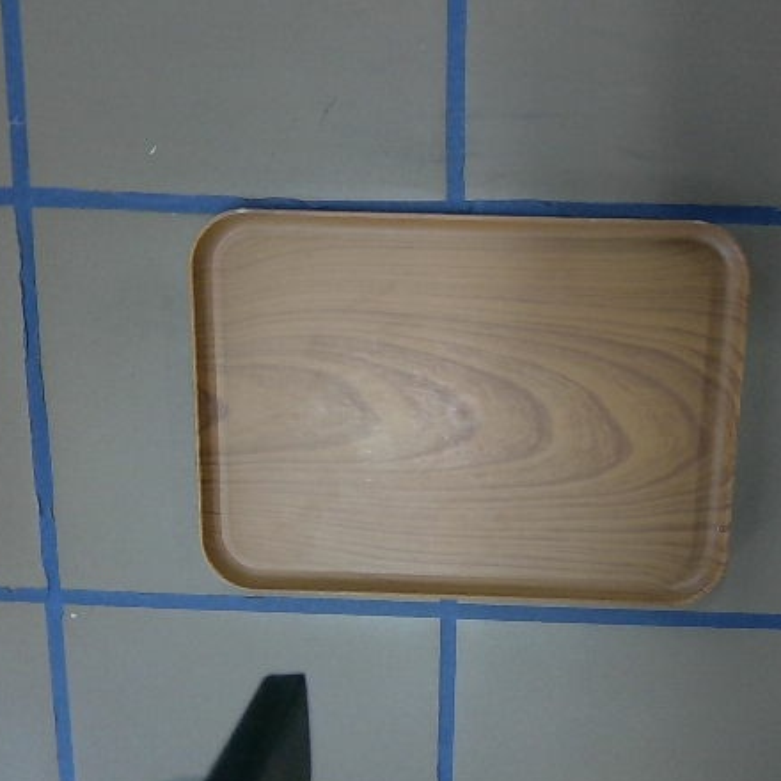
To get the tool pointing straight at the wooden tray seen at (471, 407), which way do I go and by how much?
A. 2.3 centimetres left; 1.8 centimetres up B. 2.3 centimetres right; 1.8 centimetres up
A.
